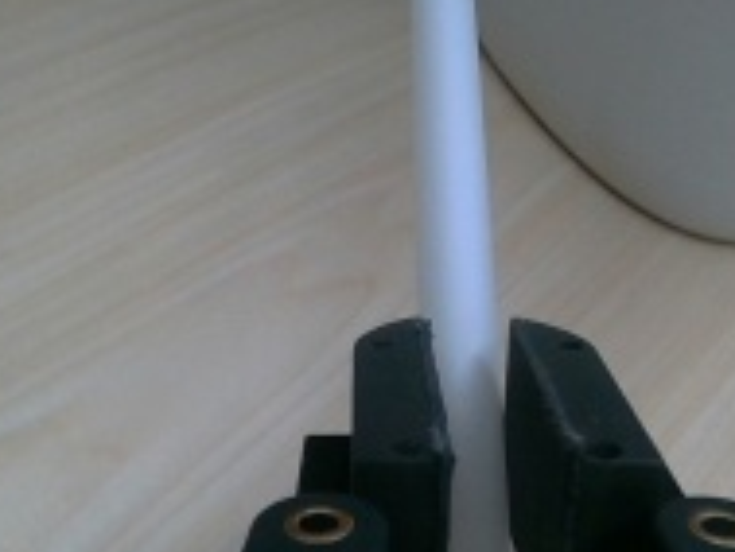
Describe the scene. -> A black two-jawed gripper reaches in from the bottom of the view, with a long white rod running between its jaws. Below is a pale surface with a wood-grain pattern. A large grey object with a curved edge is partly visible at the top right.
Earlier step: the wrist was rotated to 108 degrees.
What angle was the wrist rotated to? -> The wrist was rotated to 108 degrees.
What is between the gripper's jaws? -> A long white rod is between the jaws.
How far does the camera sit from the stick near [449, 161]? -> 12.6 cm
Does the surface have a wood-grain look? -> Yes, it does.
